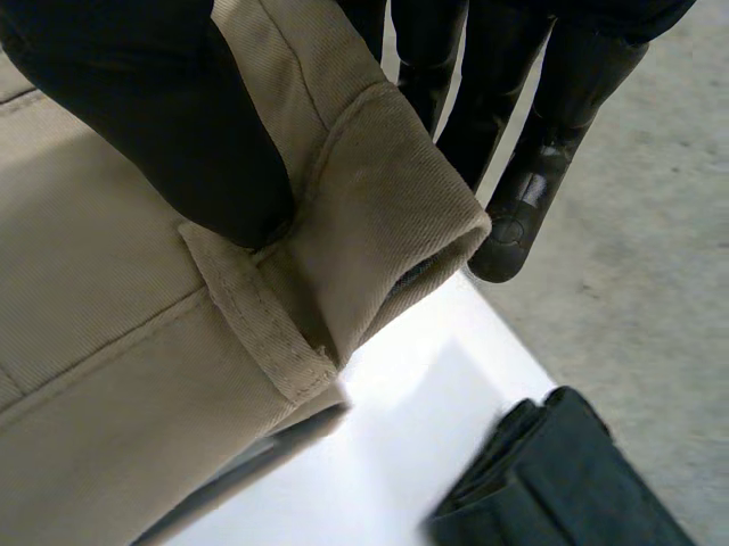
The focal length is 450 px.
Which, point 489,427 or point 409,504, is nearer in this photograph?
point 409,504

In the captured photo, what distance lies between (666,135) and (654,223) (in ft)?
0.317

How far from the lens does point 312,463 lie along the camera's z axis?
0.753 ft

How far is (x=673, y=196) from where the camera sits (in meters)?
0.497

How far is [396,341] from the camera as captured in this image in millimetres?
366

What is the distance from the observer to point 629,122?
0.497m

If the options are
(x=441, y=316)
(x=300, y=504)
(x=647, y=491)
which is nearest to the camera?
(x=300, y=504)

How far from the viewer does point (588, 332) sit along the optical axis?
0.566 m

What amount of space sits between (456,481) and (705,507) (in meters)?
0.475

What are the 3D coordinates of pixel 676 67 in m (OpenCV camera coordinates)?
(0.333, -0.213, 0.470)

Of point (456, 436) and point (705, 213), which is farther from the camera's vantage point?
point (705, 213)

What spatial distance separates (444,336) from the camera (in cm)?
43.9

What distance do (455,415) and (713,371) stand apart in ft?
1.234

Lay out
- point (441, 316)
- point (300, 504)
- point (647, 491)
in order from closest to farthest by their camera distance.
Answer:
point (300, 504) < point (647, 491) < point (441, 316)

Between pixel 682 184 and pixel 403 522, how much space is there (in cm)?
47.4

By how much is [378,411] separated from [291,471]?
0.287 feet

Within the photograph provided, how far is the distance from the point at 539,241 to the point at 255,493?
1.560 feet

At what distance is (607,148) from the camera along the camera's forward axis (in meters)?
0.512

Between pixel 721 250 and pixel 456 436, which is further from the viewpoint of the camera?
pixel 721 250

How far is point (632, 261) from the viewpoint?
0.528 meters

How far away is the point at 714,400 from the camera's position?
0.527 metres

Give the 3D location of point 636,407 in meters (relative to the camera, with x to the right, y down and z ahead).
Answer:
(0.349, 0.176, 0.564)

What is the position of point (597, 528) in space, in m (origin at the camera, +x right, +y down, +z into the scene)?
(0.134, 0.147, 0.252)
